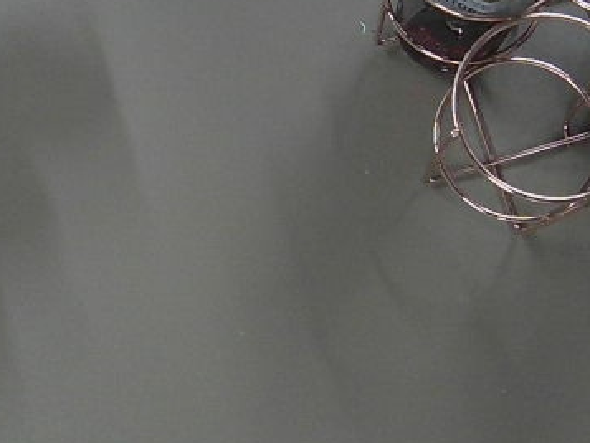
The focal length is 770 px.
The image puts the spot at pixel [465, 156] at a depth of 17.7 inches.
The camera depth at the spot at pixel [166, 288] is 17.4 inches.
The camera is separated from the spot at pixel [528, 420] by 16.7 inches.
